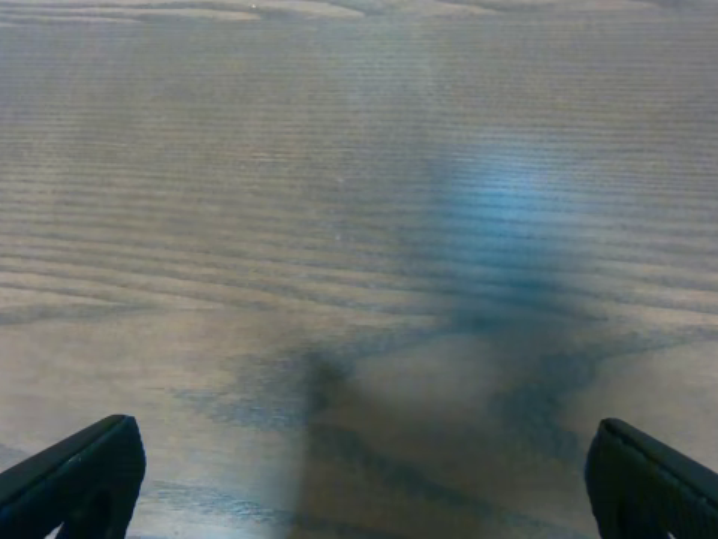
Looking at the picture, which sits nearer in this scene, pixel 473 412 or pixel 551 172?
pixel 473 412

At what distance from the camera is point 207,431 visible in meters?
0.18

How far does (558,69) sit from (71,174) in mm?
252

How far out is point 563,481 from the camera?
0.545 feet

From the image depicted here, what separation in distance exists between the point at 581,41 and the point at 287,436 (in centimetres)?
24.3

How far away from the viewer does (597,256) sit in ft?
0.66

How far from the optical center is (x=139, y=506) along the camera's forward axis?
0.17m

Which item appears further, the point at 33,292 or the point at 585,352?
the point at 33,292

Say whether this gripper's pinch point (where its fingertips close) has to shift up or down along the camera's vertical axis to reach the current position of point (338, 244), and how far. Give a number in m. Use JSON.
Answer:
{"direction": "up", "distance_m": 0.045}

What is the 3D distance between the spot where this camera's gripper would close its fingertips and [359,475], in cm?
8.7

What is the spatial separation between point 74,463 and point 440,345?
5.44 inches

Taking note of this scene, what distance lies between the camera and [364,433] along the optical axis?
17.9 cm

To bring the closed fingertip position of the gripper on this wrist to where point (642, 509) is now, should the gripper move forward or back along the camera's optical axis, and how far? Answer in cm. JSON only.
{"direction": "back", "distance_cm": 1.9}

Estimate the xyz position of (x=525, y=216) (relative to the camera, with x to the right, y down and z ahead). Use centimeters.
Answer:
(7.3, -2.3, 21.1)

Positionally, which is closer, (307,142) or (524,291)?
(524,291)

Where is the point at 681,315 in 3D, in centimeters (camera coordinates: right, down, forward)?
(12.5, 1.8, 18.7)

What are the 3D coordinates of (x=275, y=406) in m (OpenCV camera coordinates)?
(-0.032, 0.052, 0.185)

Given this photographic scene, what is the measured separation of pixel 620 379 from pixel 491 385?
47mm

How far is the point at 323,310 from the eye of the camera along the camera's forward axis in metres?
0.20

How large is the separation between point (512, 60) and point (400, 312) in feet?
0.49

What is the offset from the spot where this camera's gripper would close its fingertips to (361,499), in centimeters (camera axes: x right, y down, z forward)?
(0.2, 4.6, 7.4)

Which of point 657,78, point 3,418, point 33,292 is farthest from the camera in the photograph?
point 657,78

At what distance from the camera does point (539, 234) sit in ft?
0.68

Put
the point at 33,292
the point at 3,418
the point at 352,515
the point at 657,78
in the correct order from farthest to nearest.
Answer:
the point at 657,78 > the point at 33,292 > the point at 3,418 > the point at 352,515

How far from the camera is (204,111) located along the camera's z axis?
253 mm

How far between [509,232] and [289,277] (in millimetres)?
96

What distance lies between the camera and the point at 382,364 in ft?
0.62
